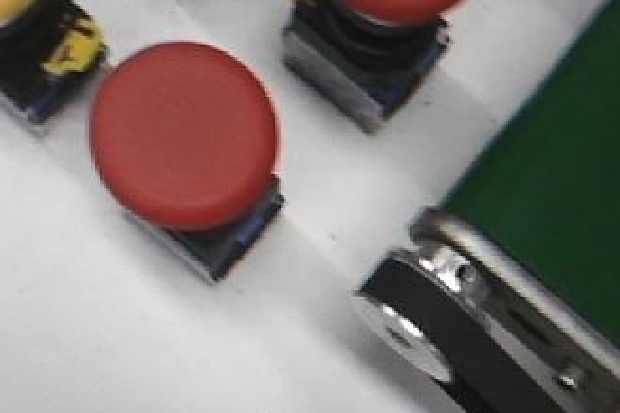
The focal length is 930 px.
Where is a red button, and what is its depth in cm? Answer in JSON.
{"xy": [184, 139], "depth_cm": 18.6}
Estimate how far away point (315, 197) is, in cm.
26.1
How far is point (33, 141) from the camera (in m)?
0.258
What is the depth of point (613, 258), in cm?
19.3
